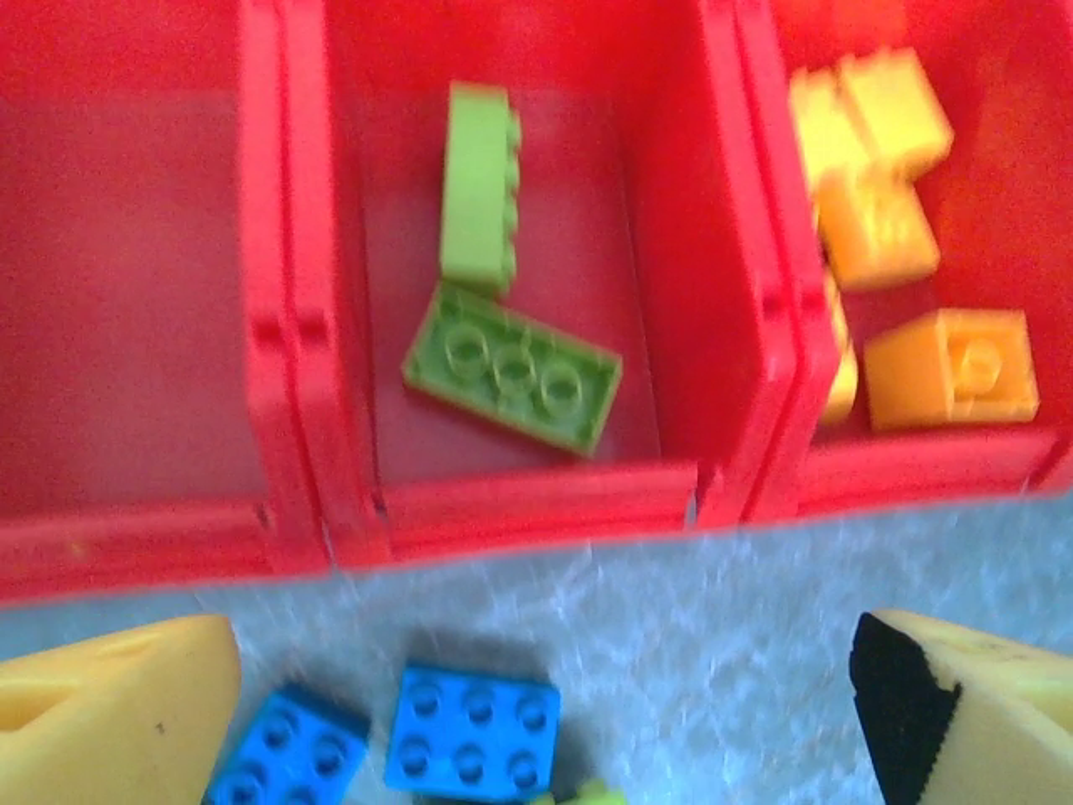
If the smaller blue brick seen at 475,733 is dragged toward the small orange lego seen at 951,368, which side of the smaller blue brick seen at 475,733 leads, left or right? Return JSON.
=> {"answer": "right"}
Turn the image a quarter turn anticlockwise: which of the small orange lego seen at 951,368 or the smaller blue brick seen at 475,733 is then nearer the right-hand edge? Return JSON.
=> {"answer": "the smaller blue brick"}
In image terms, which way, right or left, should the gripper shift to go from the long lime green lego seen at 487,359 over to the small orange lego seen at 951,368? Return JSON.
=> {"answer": "right"}
